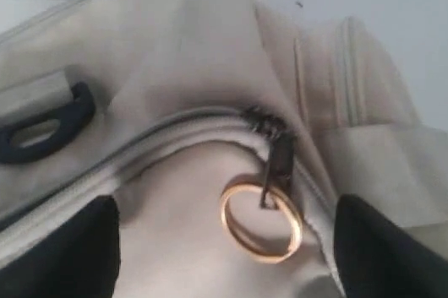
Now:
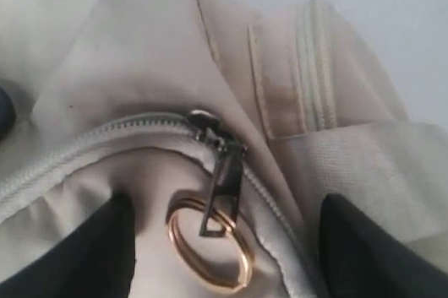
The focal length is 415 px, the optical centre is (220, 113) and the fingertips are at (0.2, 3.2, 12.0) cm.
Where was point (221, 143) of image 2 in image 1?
[275, 131]
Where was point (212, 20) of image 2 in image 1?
[267, 32]
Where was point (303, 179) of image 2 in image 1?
[336, 168]
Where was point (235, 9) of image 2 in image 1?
[283, 25]
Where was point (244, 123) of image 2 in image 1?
[293, 117]
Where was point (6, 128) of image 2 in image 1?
[90, 118]
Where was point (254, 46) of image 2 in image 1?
[299, 55]
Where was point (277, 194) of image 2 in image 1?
[319, 177]
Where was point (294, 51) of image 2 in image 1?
[334, 60]
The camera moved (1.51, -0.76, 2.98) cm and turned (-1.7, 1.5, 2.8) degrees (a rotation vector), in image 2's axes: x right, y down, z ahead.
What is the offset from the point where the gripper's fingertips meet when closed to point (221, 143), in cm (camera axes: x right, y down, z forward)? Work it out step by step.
Match in image 1: (275, 131)
Lens distortion: small
Without the rotation = (275, 131) rotated by (1.7, -1.5, -2.8) degrees = (264, 116)
Parallax in x = 264 - 221 = 43 px
Pixels from centre = 264 - 220 = 44 px
Depth = (focal length * move right - pixels from centre * move ahead) / parallax = (415 * 1.51 - 44 * 2.98) / 43 = (626.65 - 131.12) / 43 = 495.53 / 43 = 11.5 cm
Right of the camera = (x - centre x) * depth / focal length = (221 - 220) * 11.5 / 415 = 0.0 cm
Down from the camera = (y - centre y) * depth / focal length = (143 - 113) * 11.5 / 415 = 0.8 cm
From the fingertips = (right, down, depth) - fingertips = (0.0, 0.8, 11.5) - (0.2, 3.2, 12.0) = (-0.2, -2.4, -0.5) cm
Between the fingers? no
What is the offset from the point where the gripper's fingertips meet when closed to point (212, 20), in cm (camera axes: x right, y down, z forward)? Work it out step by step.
Match in image 1: (267, 32)
Lens distortion: small
Without the rotation = (267, 32) rotated by (1.7, -1.5, -2.8) degrees = (252, 17)
Parallax in x = 252 - 212 = 40 px
Pixels from centre = 252 - 220 = 32 px
Depth = (focal length * move right - pixels from centre * move ahead) / parallax = (415 * 1.51 - 32 * 2.98) / 40 = (626.65 - 95.36) / 40 = 531.29 / 40 = 13.3 cm
Right of the camera = (x - centre x) * depth / focal length = (212 - 220) * 13.3 / 415 = -0.3 cm
Down from the camera = (y - centre y) * depth / focal length = (20 - 113) * 13.3 / 415 = -3.0 cm
From the fingertips = (right, down, depth) - fingertips = (-0.3, -3.0, 13.3) - (0.2, 3.2, 12.0) = (-0.5, -6.2, 1.3) cm
Between the fingers? no
